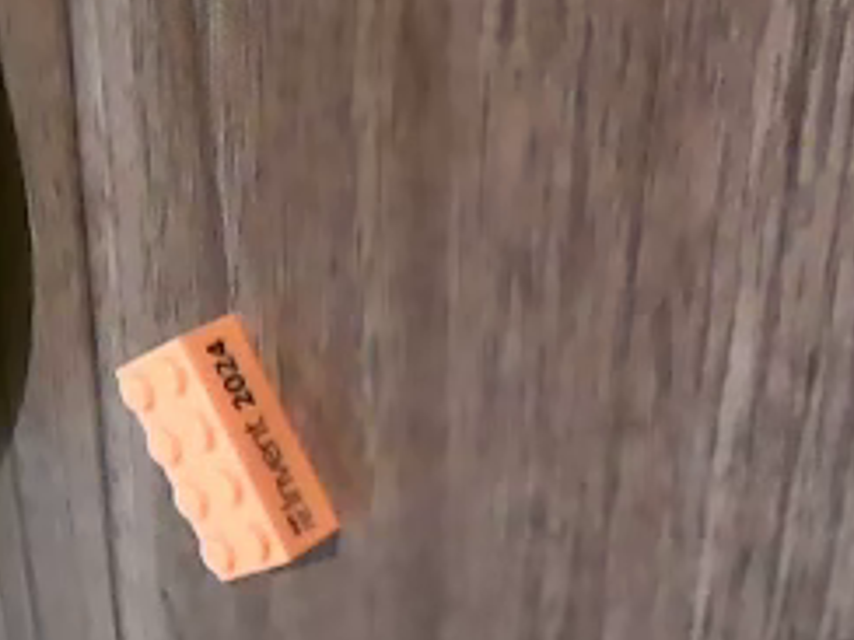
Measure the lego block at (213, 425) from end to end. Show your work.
Real size ≈ 3.5 cm
Edges: (171, 341), (282, 563)
Size in pixels = sqrt((282 - 171)^2 + (563 - 341)^2) = 248 px
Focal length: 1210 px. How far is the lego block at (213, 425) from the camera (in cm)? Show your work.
Depth = focal length * real size / size in pixels = 1210 * 3.5 / 248 = 17.1 cm
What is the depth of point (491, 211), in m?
0.141
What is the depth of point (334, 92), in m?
0.150
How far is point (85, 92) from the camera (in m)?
0.180
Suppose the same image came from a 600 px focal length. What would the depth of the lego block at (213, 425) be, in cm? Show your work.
Depth = focal length * real size / size in pixels = 600 * 3.5 / 248 = 8.5 cm
